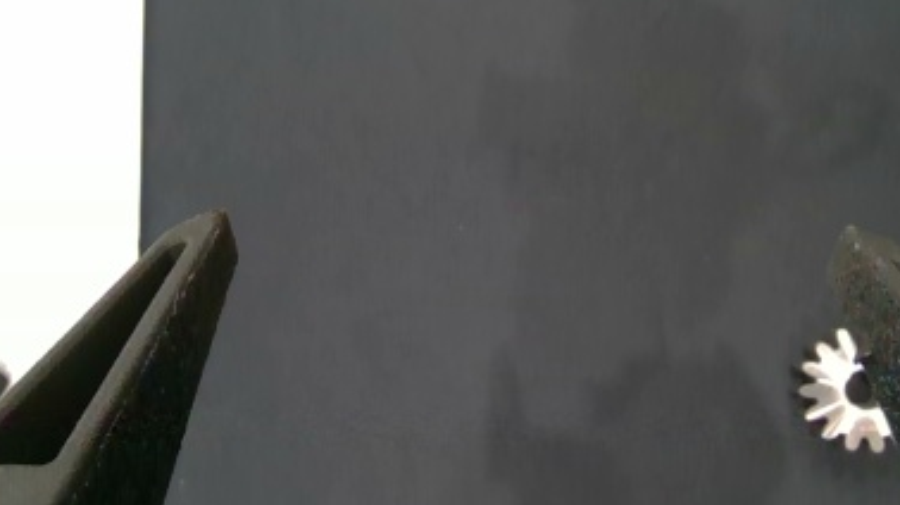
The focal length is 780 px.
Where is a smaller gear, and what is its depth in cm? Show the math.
Location: (846, 410)
Edges: (817, 349), (858, 446)
Span in the image = √((858 − 817)² + (446 − 349)²) = 105 px
Physical span ≈ 4.3 cm
Depth = focal length × physical span / span in the image = 780 × 4.3 / 105 = 31.9 cm
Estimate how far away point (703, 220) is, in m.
0.366
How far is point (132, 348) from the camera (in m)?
0.090
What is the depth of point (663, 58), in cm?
37.7
